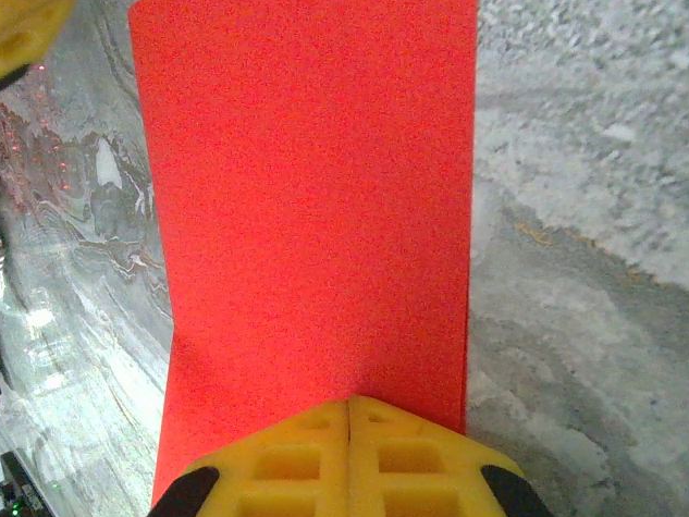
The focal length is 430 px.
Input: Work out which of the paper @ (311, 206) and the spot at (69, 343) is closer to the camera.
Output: The paper @ (311, 206) is in front.
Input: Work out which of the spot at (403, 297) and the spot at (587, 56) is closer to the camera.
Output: The spot at (587, 56) is in front.
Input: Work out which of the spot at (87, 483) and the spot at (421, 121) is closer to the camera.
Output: The spot at (421, 121) is in front.
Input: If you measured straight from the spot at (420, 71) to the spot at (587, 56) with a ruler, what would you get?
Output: Looks like 2.5 centimetres.
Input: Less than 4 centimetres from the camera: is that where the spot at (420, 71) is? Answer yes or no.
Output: No
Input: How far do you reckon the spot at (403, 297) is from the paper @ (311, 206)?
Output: Close to 2.8 centimetres.
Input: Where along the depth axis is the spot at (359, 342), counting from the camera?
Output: Somewhere near 8.9 centimetres.
